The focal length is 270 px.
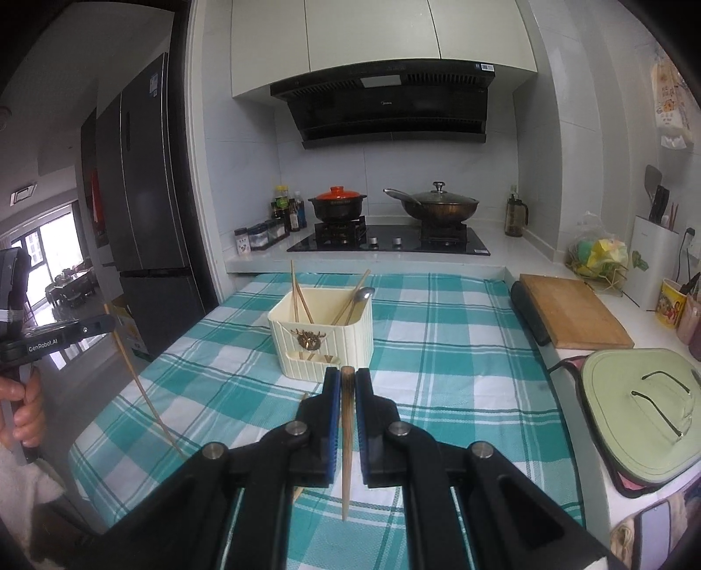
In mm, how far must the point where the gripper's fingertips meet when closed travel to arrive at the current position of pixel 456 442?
288

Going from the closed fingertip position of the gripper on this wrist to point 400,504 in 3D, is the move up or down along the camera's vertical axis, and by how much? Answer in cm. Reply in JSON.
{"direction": "down", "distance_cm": 20.1}

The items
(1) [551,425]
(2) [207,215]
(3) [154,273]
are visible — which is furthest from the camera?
(3) [154,273]

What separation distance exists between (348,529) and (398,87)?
4.277 feet

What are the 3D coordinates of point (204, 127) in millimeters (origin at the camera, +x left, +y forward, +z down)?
(538, 756, -668)

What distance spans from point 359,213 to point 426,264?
0.434 m

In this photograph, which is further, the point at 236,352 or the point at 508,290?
the point at 508,290

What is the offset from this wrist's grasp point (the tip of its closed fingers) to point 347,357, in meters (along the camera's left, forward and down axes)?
(-0.001, 0.285, 0.048)

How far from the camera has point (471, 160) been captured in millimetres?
1055

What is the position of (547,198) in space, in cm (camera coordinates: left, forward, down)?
(-74.5, 73.4, -38.6)

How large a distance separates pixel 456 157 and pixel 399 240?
0.608 m

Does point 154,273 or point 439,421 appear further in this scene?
point 154,273

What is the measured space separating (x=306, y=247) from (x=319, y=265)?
0.524 feet

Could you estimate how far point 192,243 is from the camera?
0.927 meters

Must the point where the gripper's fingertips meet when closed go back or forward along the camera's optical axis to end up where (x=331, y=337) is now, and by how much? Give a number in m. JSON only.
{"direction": "forward", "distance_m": 0.273}

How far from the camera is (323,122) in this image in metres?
1.022

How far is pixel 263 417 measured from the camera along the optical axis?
393 millimetres

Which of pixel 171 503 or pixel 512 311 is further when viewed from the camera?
pixel 512 311

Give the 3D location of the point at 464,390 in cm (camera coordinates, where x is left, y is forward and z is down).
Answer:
(-19.6, 40.1, 14.4)

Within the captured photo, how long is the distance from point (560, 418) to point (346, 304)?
17.18 inches

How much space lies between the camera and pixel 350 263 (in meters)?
0.859

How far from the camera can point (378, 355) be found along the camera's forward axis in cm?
51.1

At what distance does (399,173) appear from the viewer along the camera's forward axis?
1.194m

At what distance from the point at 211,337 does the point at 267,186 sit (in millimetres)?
921

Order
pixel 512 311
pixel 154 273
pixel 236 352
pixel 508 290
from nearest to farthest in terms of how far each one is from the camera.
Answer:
pixel 236 352 → pixel 512 311 → pixel 508 290 → pixel 154 273

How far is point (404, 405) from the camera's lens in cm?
39.3

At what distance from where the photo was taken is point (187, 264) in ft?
3.261
